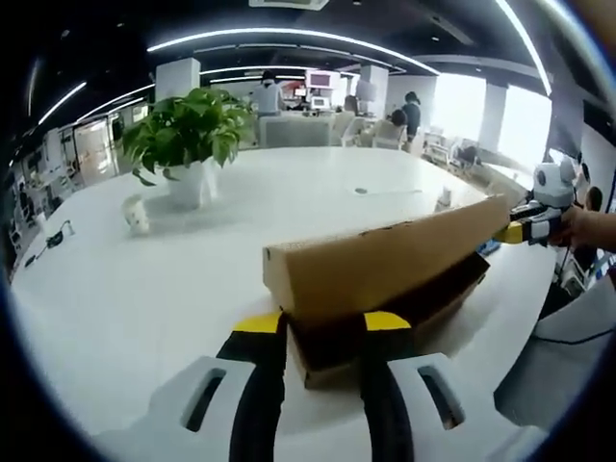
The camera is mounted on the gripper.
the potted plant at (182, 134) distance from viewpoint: 34.0 cm
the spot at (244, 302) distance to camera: 26.6 cm
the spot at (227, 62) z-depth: 423.8 cm
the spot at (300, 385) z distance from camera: 17.6 cm
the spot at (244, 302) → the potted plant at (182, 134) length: 36.6 cm
